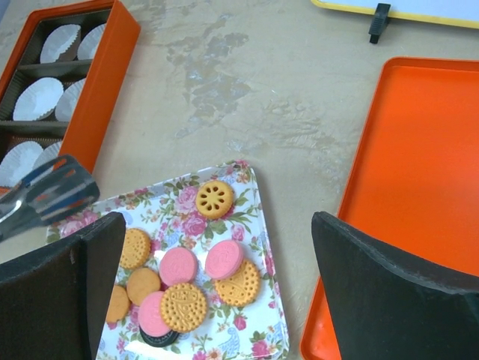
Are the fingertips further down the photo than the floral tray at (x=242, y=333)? no
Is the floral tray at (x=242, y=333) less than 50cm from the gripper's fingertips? yes
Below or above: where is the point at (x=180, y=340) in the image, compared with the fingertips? below
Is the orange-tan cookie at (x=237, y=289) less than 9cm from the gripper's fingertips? no
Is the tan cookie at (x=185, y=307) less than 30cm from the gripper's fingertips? yes
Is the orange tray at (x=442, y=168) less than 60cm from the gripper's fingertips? yes
